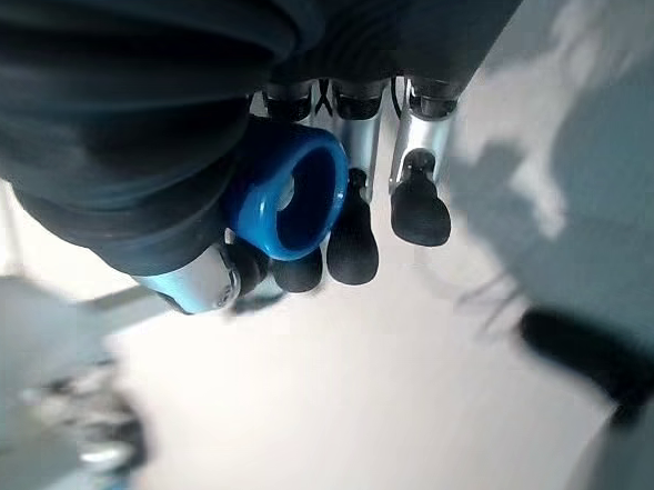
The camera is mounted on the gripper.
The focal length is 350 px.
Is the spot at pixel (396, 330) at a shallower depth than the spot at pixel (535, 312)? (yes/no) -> No.
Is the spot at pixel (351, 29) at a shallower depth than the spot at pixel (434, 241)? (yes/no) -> Yes.
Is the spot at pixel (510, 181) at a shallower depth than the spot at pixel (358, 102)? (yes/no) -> No.
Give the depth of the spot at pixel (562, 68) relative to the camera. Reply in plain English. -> 38.7cm, roughly.
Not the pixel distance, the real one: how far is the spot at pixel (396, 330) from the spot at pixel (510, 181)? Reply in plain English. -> That's roughly 26.1cm.
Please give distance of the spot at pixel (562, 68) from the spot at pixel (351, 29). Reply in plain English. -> Roughly 42.0cm.
